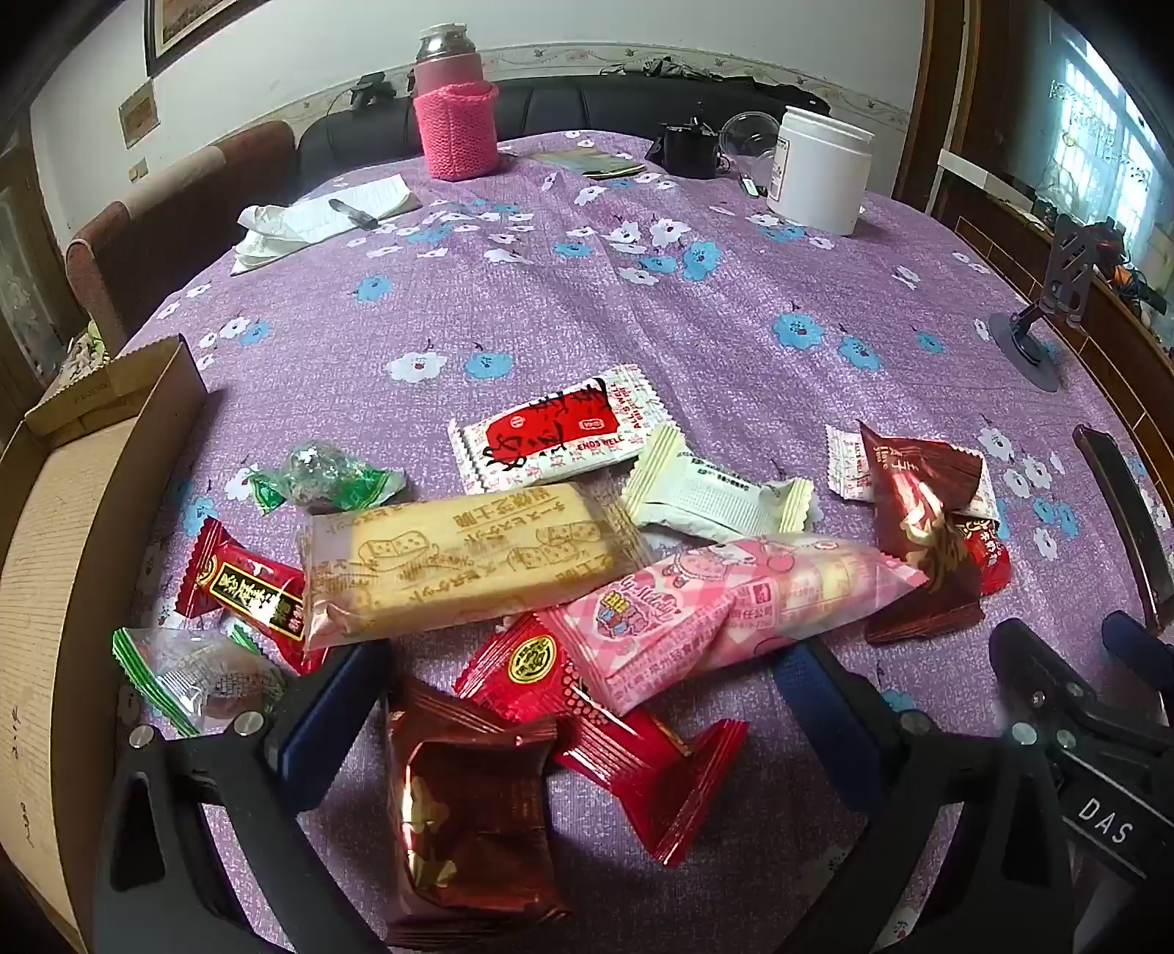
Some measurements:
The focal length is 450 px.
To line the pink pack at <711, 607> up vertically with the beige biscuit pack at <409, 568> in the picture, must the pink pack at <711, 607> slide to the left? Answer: Yes.
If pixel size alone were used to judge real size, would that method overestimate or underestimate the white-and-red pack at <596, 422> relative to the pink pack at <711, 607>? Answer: Underestimate.
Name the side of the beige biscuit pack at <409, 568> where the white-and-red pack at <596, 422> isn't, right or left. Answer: Left.
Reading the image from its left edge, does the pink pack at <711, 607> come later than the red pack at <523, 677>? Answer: Yes.
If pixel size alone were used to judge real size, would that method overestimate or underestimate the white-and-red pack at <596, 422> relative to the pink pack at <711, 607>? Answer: Underestimate.
